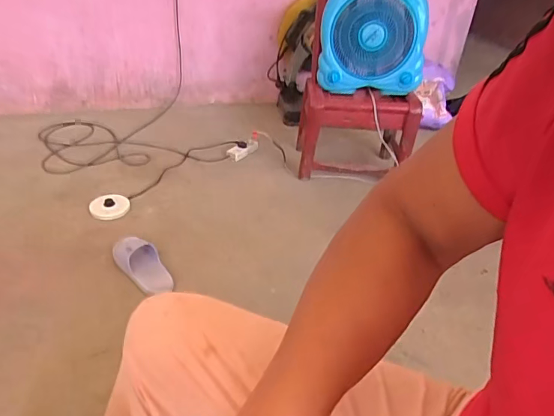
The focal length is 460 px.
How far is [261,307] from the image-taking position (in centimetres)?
118.1

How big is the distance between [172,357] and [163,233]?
91.3 cm

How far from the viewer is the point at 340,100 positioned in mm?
1634

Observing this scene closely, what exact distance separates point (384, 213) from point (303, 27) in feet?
6.428

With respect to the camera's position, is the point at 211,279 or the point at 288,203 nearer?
the point at 211,279

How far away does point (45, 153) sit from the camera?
1.699m

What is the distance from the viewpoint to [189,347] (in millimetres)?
458

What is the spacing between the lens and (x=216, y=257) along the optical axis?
1275mm

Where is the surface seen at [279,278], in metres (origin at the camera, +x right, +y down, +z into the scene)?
(0.006, 0.189, 1.233)

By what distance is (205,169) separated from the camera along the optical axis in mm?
1715

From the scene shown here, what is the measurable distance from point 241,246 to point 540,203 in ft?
3.661

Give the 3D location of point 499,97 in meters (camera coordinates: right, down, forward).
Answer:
(0.129, -0.064, 0.278)

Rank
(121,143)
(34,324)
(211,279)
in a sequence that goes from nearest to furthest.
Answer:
(34,324) < (211,279) < (121,143)

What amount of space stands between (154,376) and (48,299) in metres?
0.780

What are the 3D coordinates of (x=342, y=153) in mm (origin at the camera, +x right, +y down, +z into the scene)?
(263, -219, 1884)

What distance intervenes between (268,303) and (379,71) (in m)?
0.963

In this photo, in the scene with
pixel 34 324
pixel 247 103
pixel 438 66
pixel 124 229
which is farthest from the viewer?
pixel 438 66

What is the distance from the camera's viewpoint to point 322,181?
5.572ft

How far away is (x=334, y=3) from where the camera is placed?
169.0 centimetres

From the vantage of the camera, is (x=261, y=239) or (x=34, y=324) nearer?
(x=34, y=324)

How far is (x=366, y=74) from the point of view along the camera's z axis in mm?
1684

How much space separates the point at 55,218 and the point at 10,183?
0.269 m
